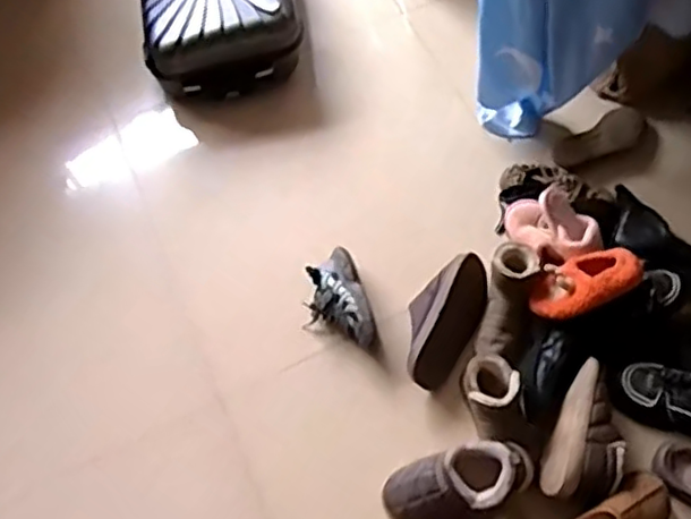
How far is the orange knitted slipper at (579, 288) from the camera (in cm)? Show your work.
Edge pixels: (529, 306), (642, 261)
True size parallel to the image plane ≈ 24.4 cm
Apparent size = √((642 - 529)² + (306 - 261)²) = 122 px
Focal length ≈ 730 px
Distance = focal length × true size / apparent size = 730 × 24.4 / 122 = 146.0 cm
